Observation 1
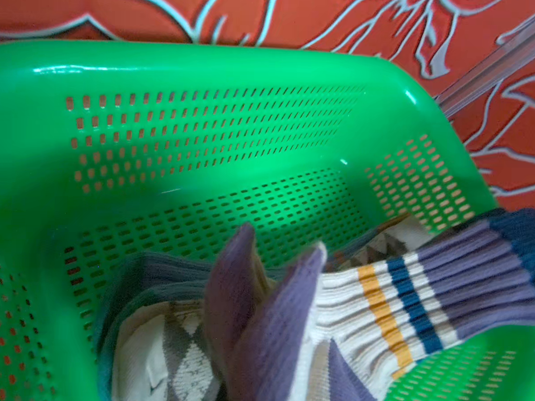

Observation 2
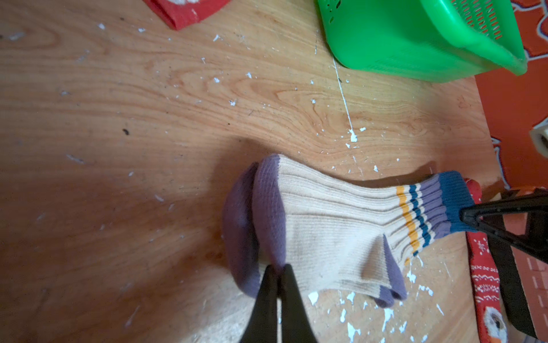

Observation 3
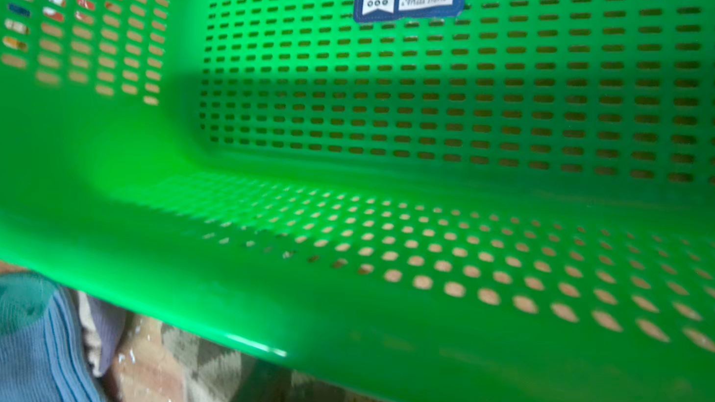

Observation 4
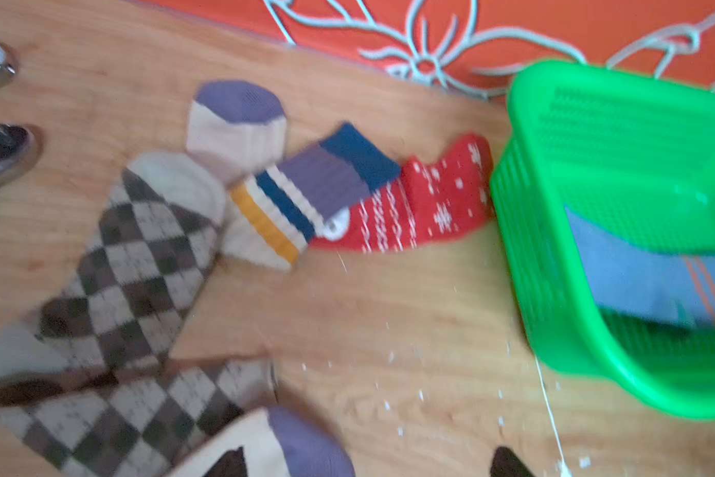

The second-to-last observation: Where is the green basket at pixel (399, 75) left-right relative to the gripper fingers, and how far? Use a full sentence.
To be in line with the green basket at pixel (399, 75), the fingertips should slide 2.2 cm right.
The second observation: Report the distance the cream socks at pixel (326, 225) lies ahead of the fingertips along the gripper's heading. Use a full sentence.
The forward distance from the fingertips along the tool axis to the cream socks at pixel (326, 225) is 4.8 cm.
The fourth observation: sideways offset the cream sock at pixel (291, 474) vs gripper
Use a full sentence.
To be in line with the cream sock at pixel (291, 474), the fingertips should slide 4.2 cm left.
